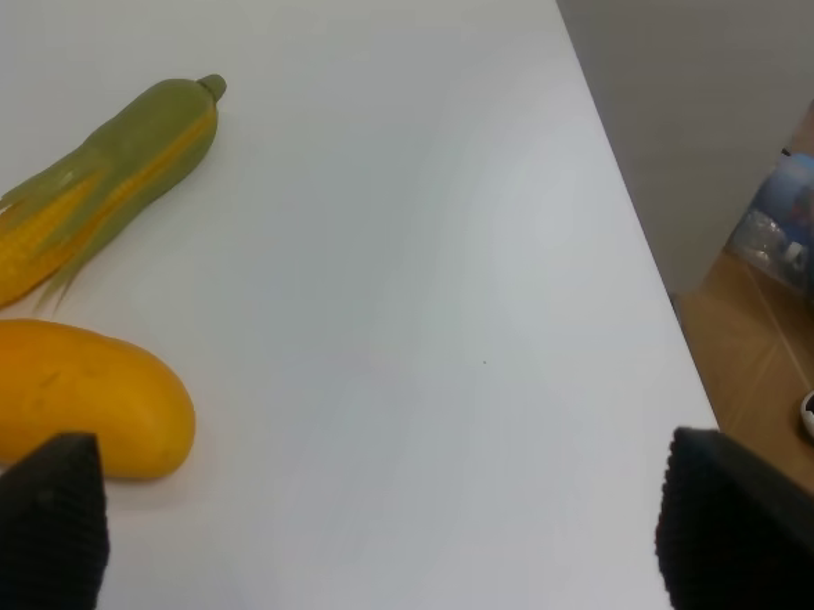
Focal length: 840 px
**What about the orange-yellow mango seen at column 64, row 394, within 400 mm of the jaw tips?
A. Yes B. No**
A. Yes

